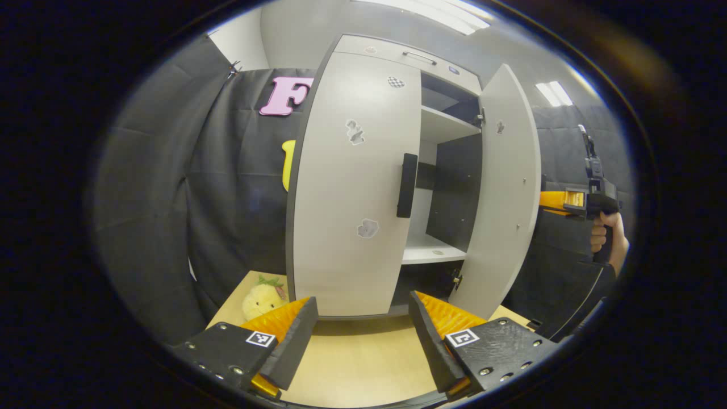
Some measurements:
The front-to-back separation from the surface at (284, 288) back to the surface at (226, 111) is 115 mm.
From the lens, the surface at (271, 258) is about 790 mm away.
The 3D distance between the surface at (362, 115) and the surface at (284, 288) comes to 608 mm.
